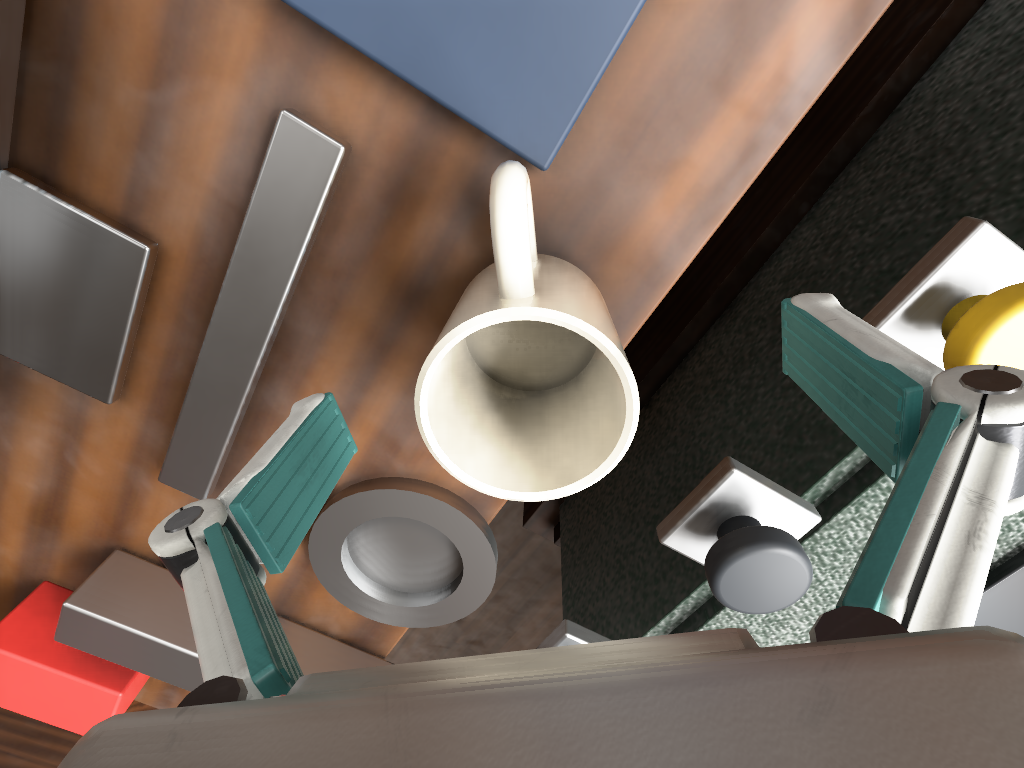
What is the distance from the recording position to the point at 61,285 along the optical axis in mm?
226

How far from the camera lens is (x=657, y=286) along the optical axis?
219 millimetres

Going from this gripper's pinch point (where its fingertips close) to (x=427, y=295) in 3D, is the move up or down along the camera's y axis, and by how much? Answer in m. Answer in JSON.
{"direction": "up", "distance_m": 0.037}

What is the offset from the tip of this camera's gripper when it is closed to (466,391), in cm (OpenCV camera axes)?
(-3.0, 0.4, 3.8)

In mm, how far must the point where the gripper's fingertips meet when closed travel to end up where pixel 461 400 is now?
44

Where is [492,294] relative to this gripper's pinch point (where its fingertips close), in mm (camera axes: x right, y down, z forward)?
(-18, -27, -7)

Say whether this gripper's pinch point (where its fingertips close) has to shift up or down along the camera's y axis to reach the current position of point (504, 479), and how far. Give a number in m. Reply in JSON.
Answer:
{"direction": "down", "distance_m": 0.034}

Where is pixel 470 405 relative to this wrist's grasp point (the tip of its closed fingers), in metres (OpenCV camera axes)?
(-0.028, 0.010, 0.035)

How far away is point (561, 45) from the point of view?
17.0 cm

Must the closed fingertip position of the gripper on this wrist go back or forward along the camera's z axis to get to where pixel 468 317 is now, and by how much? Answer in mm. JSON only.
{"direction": "back", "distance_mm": 19}

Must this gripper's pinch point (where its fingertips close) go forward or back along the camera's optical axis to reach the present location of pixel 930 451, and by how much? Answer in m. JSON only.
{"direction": "back", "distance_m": 0.085}

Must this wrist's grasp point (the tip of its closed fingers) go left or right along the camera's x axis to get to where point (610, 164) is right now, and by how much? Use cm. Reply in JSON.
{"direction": "right", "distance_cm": 2.5}

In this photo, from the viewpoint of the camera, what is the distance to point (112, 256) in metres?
0.218

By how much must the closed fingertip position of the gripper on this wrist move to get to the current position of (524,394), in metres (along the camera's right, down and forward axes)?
(-0.006, 0.006, 0.063)

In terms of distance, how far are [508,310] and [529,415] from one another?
8.0 cm

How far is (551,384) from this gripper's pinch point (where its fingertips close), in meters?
0.064

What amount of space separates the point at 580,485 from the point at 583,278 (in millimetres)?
79

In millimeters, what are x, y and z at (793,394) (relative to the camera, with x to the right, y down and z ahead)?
(293, 11, 545)

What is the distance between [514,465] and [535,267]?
7.2 centimetres

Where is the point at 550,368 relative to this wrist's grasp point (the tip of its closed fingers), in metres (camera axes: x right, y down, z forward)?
(0.005, -0.006, 0.060)
